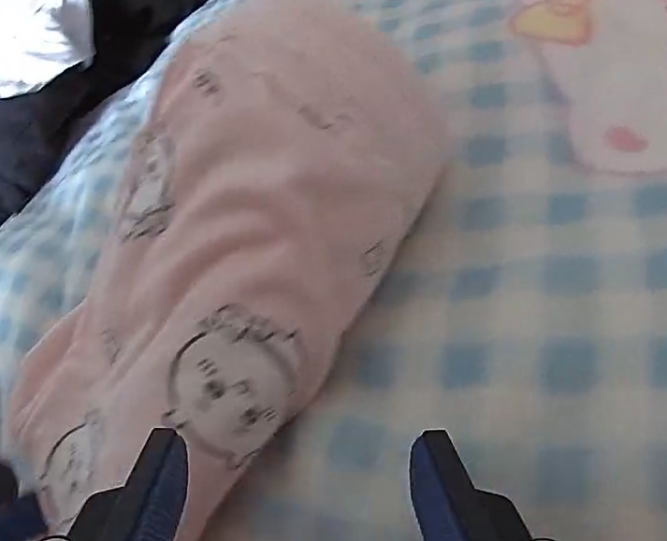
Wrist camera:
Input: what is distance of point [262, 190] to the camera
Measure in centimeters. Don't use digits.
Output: sixteen centimetres
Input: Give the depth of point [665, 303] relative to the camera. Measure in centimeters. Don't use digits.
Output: thirteen centimetres
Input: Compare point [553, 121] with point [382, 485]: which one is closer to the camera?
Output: point [382, 485]
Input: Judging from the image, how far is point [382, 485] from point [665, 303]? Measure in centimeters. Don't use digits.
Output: nine centimetres
